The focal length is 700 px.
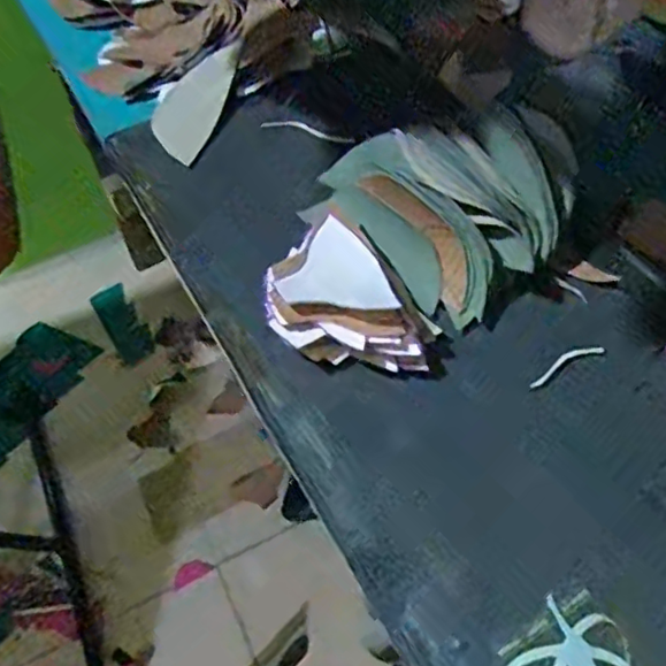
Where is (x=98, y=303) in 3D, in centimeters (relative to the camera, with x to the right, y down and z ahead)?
(-42.7, -5.5, 127.6)

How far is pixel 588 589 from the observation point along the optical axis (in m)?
0.311

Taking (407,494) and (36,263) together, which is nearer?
(407,494)

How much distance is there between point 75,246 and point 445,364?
109.8 cm

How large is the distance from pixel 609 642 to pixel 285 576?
28.80 inches

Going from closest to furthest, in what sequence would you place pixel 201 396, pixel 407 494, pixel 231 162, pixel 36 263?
pixel 407 494, pixel 231 162, pixel 201 396, pixel 36 263

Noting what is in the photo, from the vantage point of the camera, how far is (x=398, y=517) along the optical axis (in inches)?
13.79

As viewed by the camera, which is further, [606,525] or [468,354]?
[468,354]

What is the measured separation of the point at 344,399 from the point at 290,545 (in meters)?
0.659

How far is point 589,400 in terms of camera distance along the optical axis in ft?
1.203

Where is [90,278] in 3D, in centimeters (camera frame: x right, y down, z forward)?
(-44.5, -10.0, 128.4)

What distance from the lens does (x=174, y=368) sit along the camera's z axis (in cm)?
121.0

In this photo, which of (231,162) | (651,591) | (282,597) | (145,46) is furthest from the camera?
(282,597)

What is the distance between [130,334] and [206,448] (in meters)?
0.283

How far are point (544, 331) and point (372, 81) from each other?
0.297m

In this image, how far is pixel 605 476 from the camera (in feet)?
1.121

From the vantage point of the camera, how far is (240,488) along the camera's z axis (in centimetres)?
106.7

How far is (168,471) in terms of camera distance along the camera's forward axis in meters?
1.139

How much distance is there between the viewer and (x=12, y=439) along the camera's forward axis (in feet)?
3.889

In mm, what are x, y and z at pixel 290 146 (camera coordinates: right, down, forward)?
(-32, -140, 521)

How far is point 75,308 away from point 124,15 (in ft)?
2.467

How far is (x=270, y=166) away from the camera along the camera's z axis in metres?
0.518

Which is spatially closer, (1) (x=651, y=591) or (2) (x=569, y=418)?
(1) (x=651, y=591)
